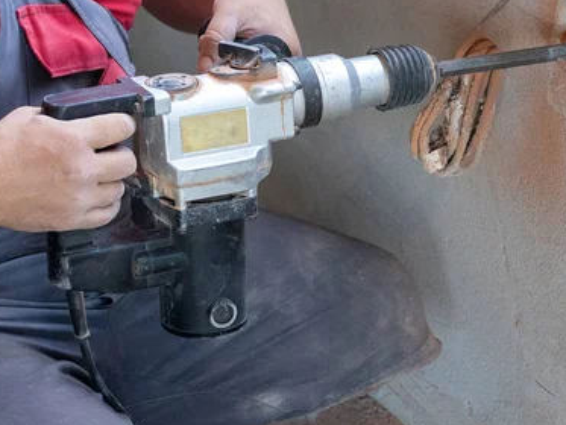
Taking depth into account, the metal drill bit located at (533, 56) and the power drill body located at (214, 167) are 0.3 meters apart.
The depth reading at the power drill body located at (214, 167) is 1.5 meters.
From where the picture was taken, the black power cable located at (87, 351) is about 1.6 meters away.
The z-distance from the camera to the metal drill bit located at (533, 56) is 1.6 meters.
